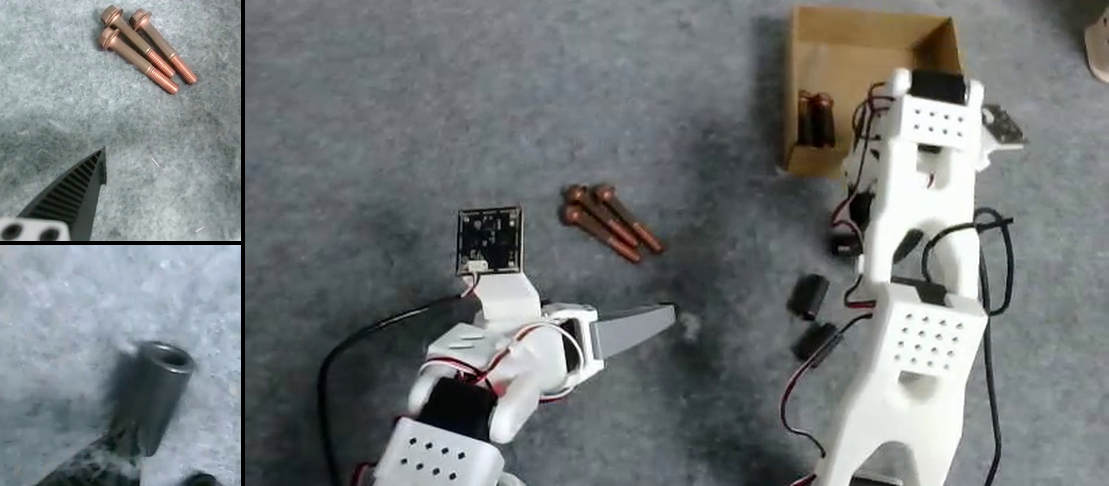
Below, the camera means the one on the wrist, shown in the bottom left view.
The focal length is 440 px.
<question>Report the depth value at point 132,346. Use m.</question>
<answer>Estimated at 0.142 m.</answer>
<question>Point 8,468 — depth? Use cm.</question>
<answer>Estimated at 16.4 cm.</answer>
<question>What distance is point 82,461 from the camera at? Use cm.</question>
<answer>11.0 cm, roughly.</answer>
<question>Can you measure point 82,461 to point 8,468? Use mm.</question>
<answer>About 63 mm apart.</answer>
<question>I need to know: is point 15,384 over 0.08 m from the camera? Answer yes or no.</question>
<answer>Yes</answer>
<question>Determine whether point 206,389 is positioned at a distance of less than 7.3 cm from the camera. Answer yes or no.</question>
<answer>No</answer>
